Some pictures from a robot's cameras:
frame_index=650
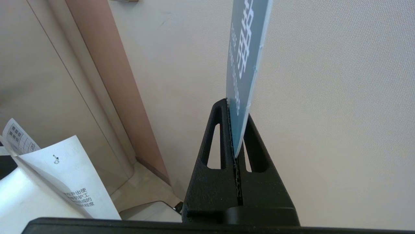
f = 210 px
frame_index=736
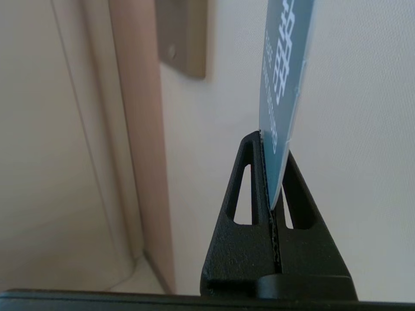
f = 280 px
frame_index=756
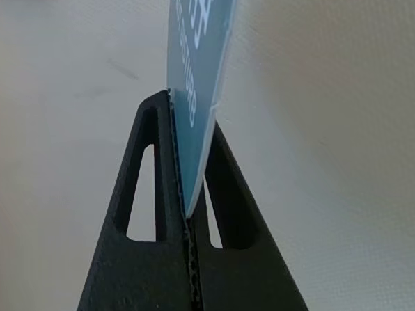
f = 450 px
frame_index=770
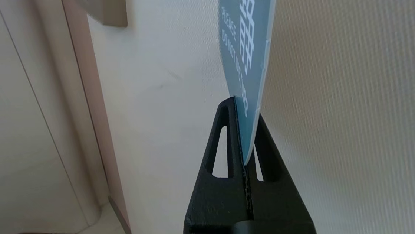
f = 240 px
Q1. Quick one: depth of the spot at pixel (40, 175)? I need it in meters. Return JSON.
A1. {"result_m": 0.659}

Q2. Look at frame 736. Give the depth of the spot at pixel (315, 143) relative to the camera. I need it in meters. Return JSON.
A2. {"result_m": 0.198}

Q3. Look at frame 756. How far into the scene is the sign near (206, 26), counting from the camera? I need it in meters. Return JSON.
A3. {"result_m": 0.078}

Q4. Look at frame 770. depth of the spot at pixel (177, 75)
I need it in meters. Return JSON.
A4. {"result_m": 0.157}

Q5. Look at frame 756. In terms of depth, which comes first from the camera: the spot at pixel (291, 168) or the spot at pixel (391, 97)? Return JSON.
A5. {"result": "spot at pixel (391, 97)"}

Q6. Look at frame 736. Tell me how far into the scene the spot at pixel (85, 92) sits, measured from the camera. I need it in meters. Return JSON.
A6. {"result_m": 0.641}

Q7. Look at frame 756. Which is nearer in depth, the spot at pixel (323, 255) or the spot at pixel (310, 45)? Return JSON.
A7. {"result": "spot at pixel (310, 45)"}

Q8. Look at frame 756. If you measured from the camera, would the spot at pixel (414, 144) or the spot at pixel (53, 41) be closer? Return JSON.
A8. {"result": "spot at pixel (414, 144)"}

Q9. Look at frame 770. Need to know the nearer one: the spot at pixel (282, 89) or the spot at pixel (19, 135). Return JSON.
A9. {"result": "spot at pixel (282, 89)"}

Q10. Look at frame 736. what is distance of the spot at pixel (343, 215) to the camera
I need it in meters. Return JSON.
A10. {"result_m": 0.198}

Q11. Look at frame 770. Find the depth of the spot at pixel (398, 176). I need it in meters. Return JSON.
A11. {"result_m": 0.072}

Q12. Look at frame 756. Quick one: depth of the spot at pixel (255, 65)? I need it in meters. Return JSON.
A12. {"result_m": 0.133}

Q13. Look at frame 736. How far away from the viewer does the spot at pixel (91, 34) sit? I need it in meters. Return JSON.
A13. {"result_m": 0.630}

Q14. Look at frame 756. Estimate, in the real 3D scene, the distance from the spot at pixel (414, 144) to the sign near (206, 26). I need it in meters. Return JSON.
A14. {"result_m": 0.061}

